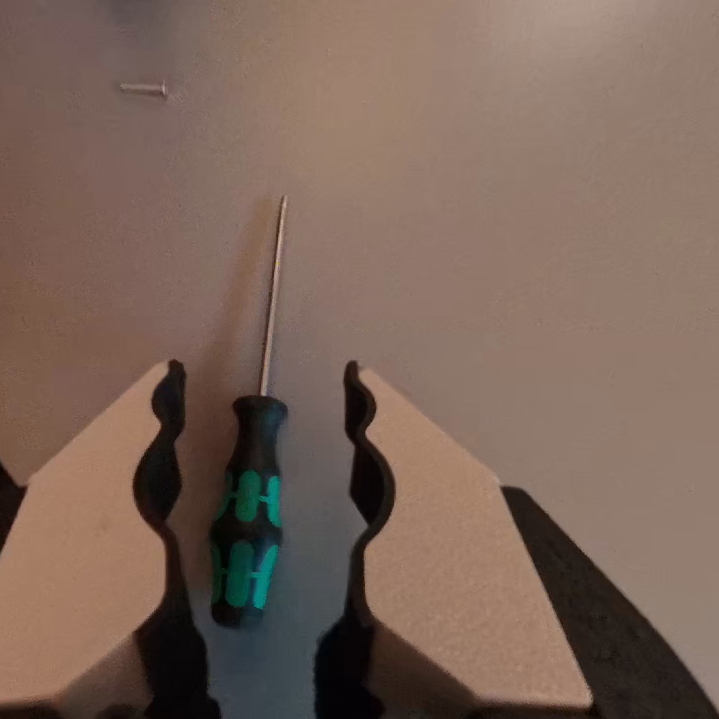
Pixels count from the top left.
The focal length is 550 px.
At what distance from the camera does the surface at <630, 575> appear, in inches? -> 7.0 in.
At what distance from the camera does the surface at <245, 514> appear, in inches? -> 5.7 in.
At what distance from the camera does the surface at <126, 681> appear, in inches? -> 2.4 in.
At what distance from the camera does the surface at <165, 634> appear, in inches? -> 2.5 in.
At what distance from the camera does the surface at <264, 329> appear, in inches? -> 7.4 in.
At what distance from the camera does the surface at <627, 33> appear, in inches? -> 9.8 in.
